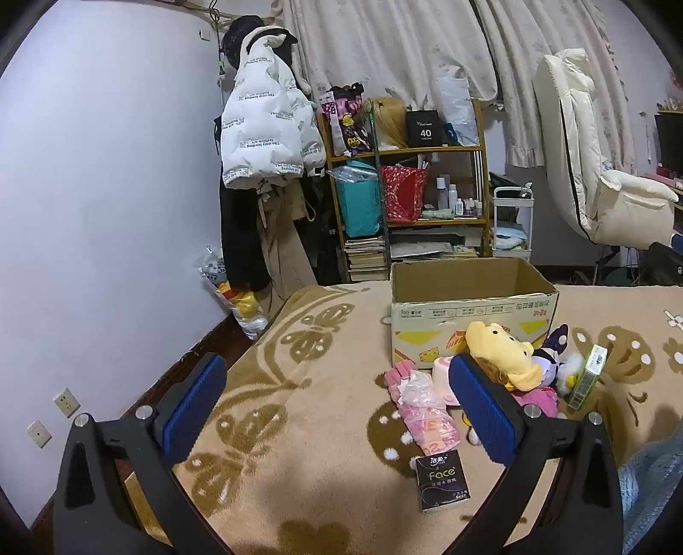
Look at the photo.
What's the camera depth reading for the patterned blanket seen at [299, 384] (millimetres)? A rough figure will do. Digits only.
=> 373
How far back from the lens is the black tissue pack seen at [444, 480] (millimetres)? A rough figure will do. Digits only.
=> 186
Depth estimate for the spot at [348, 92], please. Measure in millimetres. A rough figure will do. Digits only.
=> 916
